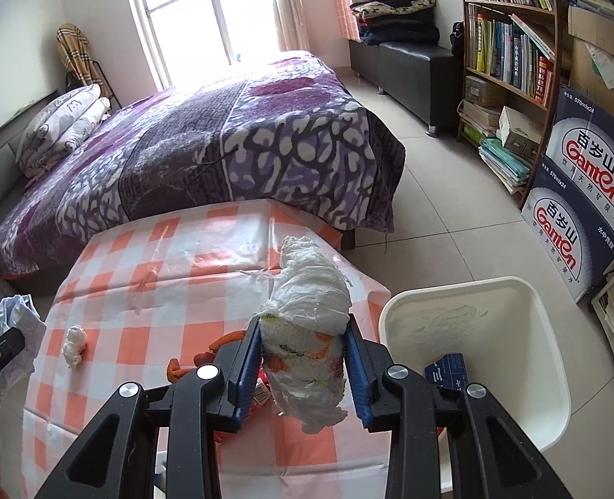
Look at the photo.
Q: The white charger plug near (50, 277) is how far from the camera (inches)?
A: Not visible.
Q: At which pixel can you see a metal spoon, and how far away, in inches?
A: Not in the image.
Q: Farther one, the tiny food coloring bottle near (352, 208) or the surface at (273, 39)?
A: Not in frame.
